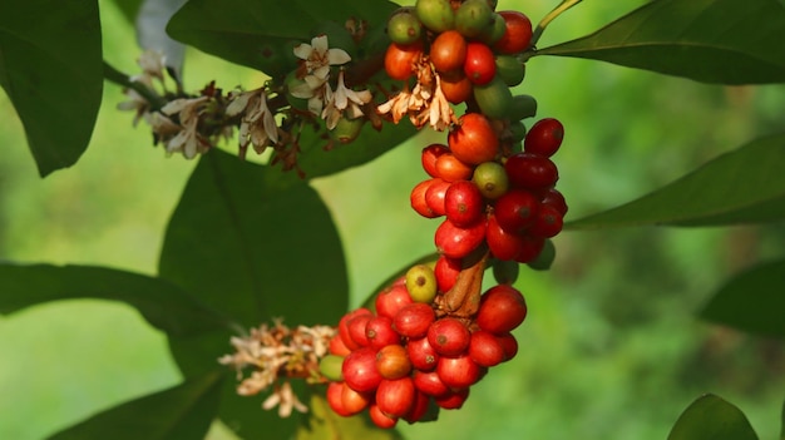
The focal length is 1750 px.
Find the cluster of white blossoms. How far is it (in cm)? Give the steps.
Location: (279, 361)
Opposite edges: (237, 386), (334, 335)
Apparent span = sqrt((334 - 237)^2 + (386 - 335)^2) = 110 px
Physical span: about 3.2 cm
Depth = focal length * physical span / apparent span = 1750 * 3.2 / 110 = 50.9 cm
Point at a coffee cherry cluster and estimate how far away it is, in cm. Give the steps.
Location: (416, 350)
Opposite edges: (329, 385), (524, 310)
Apparent span = sqrt((524 - 329)^2 + (385 - 310)^2) = 209 px
Physical span: about 5.3 cm
Depth = focal length * physical span / apparent span = 1750 * 5.3 / 209 = 44.4 cm
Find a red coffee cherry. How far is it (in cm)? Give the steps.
Location: (531, 172)
Opposite edges: (504, 166), (558, 177)
Apparent span = sqrt((558 - 504)^2 + (177 - 166)^2) = 55 px
Physical span: about 1.3 cm
Depth = focal length * physical span / apparent span = 1750 * 1.3 / 55 = 41.4 cm
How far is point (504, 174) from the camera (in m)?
0.420
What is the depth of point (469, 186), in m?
0.420
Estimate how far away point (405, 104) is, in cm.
42.2
